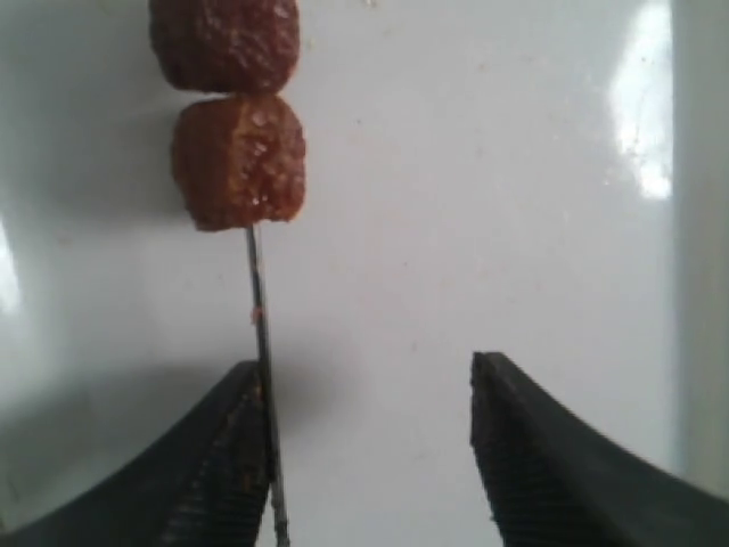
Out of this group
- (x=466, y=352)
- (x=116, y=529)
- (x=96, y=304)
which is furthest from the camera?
(x=466, y=352)

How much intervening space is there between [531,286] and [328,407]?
0.06 metres

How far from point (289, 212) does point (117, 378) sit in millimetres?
58

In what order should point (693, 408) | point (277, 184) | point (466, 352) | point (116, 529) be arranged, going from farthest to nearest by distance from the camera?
point (693, 408) > point (466, 352) > point (277, 184) > point (116, 529)

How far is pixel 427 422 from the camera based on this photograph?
14.7 cm

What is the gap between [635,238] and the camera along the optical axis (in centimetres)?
15.3

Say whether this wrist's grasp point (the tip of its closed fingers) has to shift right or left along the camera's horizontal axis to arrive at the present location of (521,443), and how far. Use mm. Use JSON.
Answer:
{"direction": "right", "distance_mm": 23}

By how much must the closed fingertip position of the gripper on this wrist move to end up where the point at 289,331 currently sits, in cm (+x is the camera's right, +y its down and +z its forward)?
(-1.9, -1.2, 1.1)

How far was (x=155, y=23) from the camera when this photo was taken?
0.09 m

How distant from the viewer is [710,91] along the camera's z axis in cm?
14.8

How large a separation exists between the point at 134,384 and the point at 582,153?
0.393 ft

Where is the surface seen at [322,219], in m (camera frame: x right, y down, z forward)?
(-0.009, -0.007, 0.128)

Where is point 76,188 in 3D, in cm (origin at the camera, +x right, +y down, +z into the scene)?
(-5.7, -1.2, 11.3)

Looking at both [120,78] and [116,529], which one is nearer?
[116,529]

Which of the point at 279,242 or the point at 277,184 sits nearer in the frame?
the point at 277,184

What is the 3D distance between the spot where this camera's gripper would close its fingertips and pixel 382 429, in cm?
2.8

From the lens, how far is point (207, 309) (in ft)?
0.41

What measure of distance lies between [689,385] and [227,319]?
13.7cm

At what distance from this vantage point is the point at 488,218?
0.14 meters

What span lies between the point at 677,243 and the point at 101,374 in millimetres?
150

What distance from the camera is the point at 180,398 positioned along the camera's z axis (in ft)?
0.42

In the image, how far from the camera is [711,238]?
15.8 cm

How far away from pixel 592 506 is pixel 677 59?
0.12 m

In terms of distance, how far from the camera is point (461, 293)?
0.464ft

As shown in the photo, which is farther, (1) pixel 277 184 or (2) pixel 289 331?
(2) pixel 289 331

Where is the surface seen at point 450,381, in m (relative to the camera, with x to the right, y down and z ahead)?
(0.023, 0.035, 0.146)

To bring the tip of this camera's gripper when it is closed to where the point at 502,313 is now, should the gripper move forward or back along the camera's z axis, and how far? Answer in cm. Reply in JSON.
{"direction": "forward", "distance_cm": 2.7}
